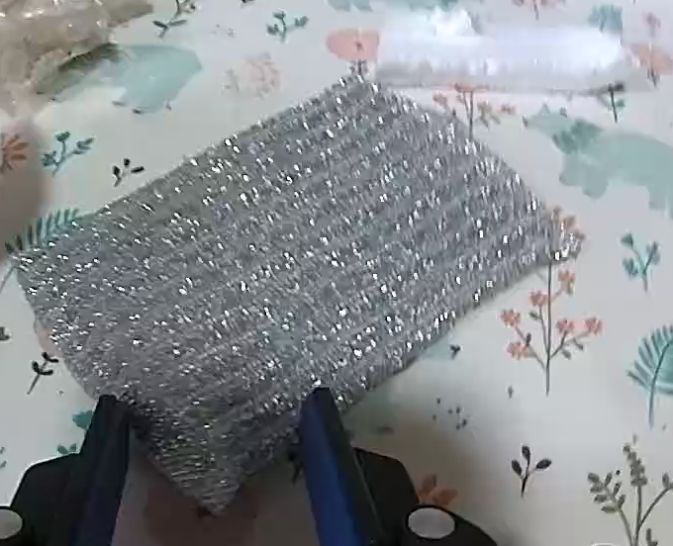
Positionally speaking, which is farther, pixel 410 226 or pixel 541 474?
pixel 410 226

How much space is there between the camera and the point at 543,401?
0.144 meters

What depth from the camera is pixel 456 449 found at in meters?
0.136

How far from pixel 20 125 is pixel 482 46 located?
0.539 ft

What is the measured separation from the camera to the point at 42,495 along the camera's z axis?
0.269ft

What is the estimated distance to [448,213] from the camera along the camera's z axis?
166 mm

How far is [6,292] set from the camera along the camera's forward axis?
0.147 m

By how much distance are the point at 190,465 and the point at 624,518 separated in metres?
0.104

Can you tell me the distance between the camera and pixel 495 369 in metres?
0.148

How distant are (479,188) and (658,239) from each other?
0.065m

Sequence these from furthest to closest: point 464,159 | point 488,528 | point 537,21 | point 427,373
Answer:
1. point 537,21
2. point 464,159
3. point 427,373
4. point 488,528

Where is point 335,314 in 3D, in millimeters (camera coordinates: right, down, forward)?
(0, 10, 147)

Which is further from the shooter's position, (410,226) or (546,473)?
(410,226)

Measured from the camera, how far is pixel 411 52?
0.202 meters

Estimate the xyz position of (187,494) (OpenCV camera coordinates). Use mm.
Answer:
(-31, 49, 124)

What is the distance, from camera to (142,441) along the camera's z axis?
128 millimetres

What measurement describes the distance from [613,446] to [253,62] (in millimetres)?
169

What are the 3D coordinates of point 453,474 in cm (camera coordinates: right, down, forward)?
(2.8, 4.5, 13.3)

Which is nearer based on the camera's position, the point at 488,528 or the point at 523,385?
the point at 488,528

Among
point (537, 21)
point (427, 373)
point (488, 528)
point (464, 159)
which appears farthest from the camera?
point (537, 21)

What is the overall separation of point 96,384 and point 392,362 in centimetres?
7.0

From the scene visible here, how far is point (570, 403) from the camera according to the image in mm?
145

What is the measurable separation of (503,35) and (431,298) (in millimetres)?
113
